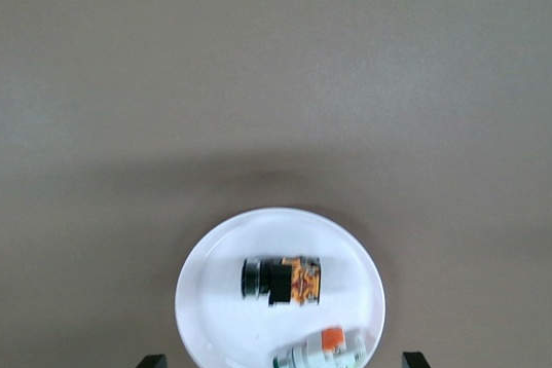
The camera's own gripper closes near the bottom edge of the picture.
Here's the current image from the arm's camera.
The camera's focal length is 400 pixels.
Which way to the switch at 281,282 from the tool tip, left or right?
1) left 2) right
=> 1
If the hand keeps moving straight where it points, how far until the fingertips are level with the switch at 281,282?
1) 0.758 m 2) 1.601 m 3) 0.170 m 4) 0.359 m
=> 3
